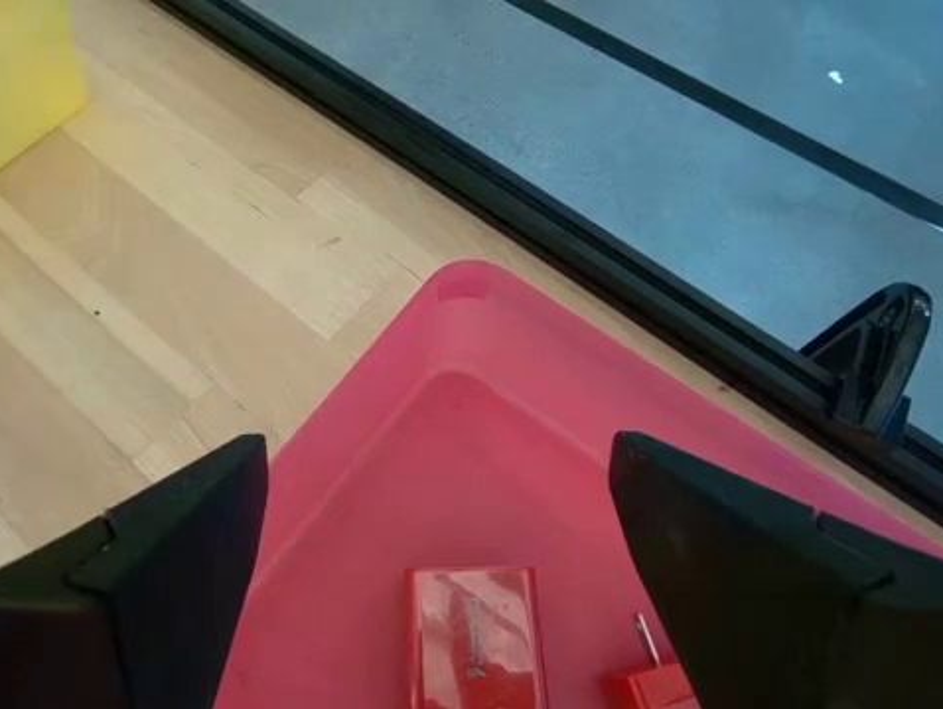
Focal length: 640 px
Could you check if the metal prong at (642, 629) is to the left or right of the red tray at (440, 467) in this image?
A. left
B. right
B
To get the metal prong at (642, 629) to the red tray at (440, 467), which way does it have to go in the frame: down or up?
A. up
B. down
A
